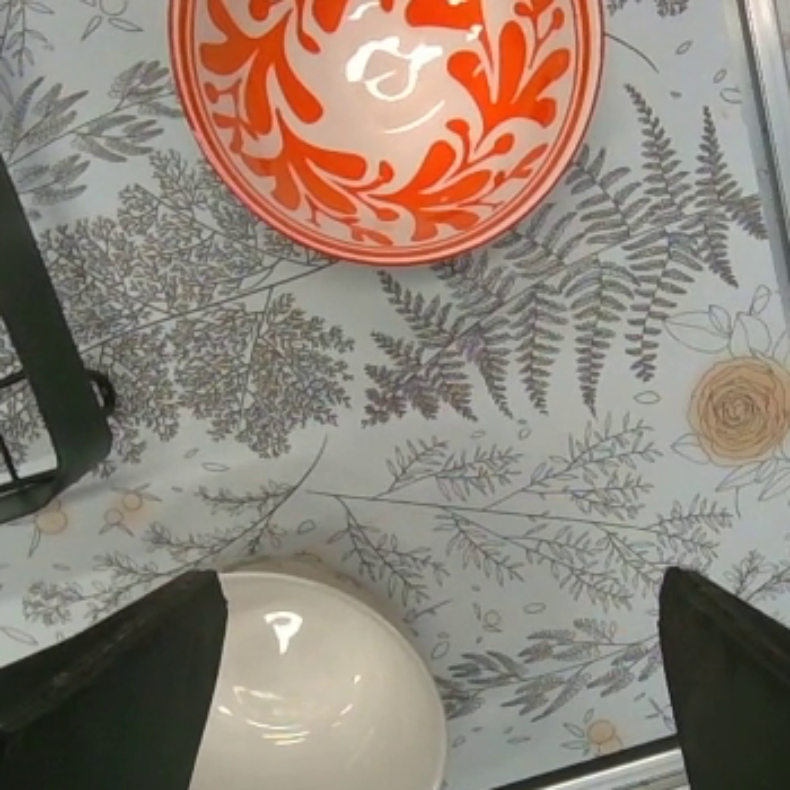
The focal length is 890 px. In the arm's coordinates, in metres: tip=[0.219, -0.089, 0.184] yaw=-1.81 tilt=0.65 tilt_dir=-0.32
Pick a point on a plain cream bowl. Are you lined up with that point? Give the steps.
Plain cream bowl: pixel (323, 741)
Where the gripper would land if it went straight down: (414, 420)
Gap right in the image: about -0.034 m
Gap up in the image: about -0.118 m
Image right, in the arm's axes = (cos(yaw), sin(yaw)) = (cos(-1.81), sin(-1.81)) = (-0.237, -0.972)
Image up, in the arm's axes = (-sin(yaw), cos(yaw)) = (0.972, -0.237)
Move = gap right * image right + gap up * image up = -0.034 * (-0.237, -0.972) + (-0.118) * (0.972, -0.237) = (-0.107, 0.061) m
Target = tip + move = (0.219, -0.089) + (-0.107, 0.061) = (0.112, -0.028) m
Distance to move = sqrt((-0.107)^2 + 0.061^2) = 0.123 m
Lined up (within 0.02 m)? 0.123 >= 0.02, so no
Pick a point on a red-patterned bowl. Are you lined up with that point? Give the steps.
Red-patterned bowl: pixel (389, 80)
Where the gripper would land if it went straight down: (414, 420)
Gap right in the image: about -0.008 m
Gap up in the image: about 0.111 m
Image right, in the arm's axes = (cos(yaw), sin(yaw)) = (cos(-1.81), sin(-1.81)) = (-0.237, -0.972)
Image up, in the arm's axes = (-sin(yaw), cos(yaw)) = (0.972, -0.237)
Move = gap right * image right + gap up * image up = -0.008 * (-0.237, -0.972) + 0.111 * (0.972, -0.237) = (0.110, -0.019) m
Target = tip + move = (0.219, -0.089) + (0.110, -0.019) = (0.329, -0.108) m
Distance to move = sqrt(0.110^2 + (-0.019)^2) = 0.112 m
Lined up (within 0.02 m)? 0.112 >= 0.02, so no
